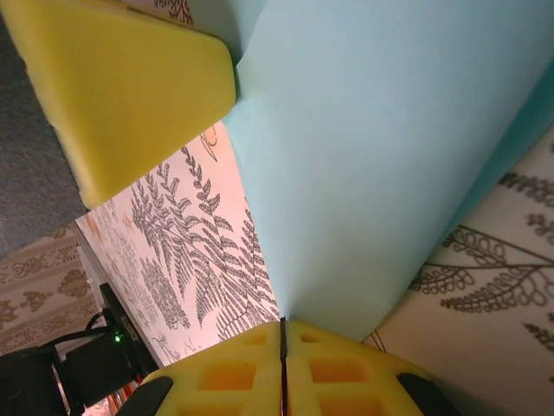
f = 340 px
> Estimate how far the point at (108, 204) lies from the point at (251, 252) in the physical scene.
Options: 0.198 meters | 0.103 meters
0.198 meters
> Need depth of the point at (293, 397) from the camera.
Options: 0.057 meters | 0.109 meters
0.057 meters
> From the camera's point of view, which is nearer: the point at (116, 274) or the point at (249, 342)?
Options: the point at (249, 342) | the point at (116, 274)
the point at (249, 342)
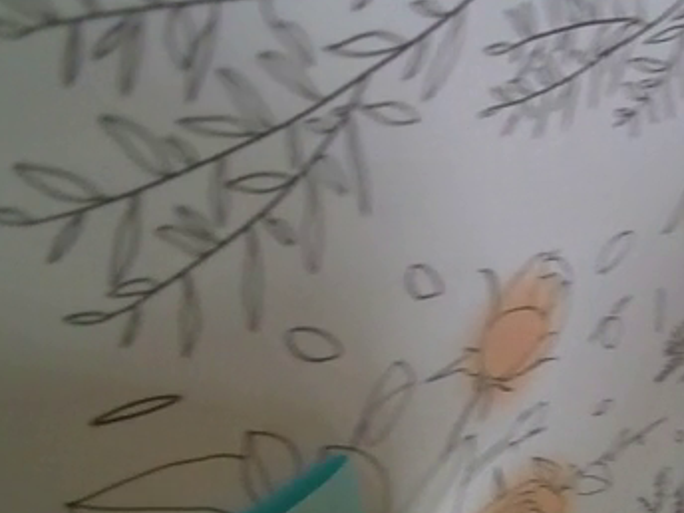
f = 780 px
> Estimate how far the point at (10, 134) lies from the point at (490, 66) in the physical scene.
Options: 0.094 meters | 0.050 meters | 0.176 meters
0.050 meters
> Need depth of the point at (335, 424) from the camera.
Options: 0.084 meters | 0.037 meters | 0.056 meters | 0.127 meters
0.084 meters
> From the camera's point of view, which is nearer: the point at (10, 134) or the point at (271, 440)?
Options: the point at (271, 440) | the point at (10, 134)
the point at (10, 134)
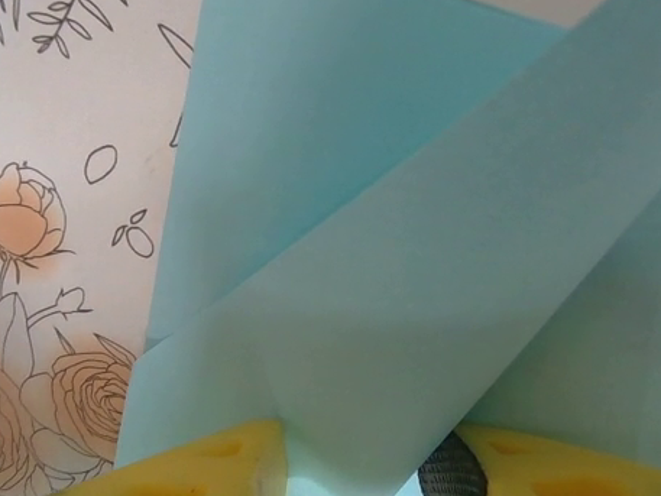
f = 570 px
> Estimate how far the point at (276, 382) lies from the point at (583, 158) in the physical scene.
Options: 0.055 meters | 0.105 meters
0.055 meters
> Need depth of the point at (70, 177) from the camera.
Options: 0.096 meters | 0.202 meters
0.096 meters
